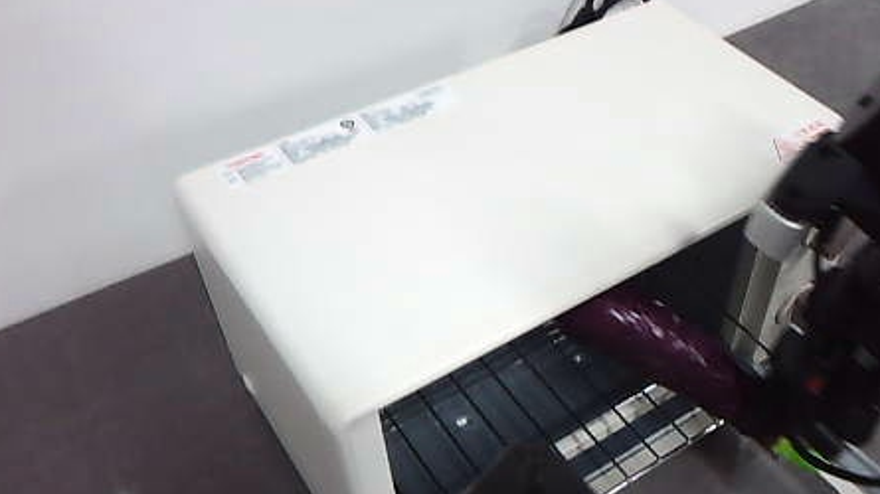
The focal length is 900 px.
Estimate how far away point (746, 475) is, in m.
0.608
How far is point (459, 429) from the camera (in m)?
0.575
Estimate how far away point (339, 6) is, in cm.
70.2
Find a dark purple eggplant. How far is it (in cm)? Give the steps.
Location: (629, 327)
Edge pixels: (644, 372), (676, 313)
Size in the image = √((676 - 644)² + (372 - 313)²) = 67 px
Actual size ≈ 3.8 cm
Distance from the camera = focal length · actual size / size in the image = 900 · 3.8 / 67 = 51.0 cm
